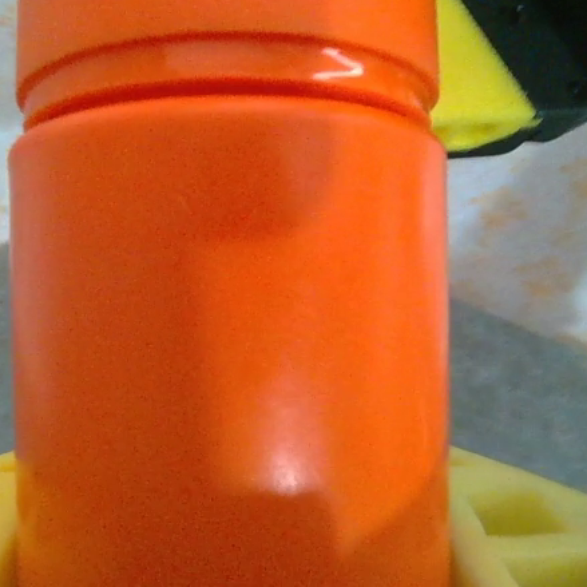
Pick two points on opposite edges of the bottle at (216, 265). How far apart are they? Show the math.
Physical size ≈ 4.8 cm
Edge pixels: (12, 269), (445, 262)
Apparent size = sqrt((445 - 12)^2 + (269 - 262)^2) = 433 px
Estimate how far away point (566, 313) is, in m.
0.59
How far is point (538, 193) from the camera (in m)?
0.57
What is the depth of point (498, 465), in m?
0.07
